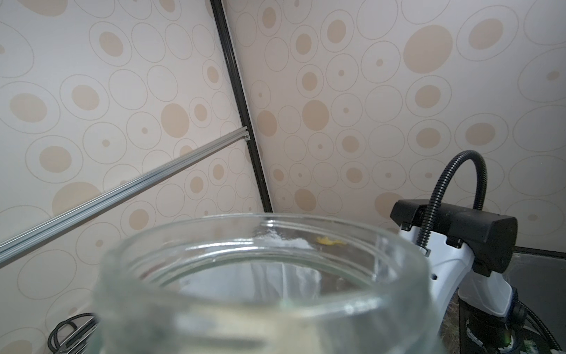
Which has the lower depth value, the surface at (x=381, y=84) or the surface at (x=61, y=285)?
The surface at (x=61, y=285)
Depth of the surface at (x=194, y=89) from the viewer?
82.7 cm
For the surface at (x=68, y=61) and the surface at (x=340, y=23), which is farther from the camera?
The surface at (x=340, y=23)
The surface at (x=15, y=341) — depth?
45.7 cm
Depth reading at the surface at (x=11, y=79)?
44.7 cm
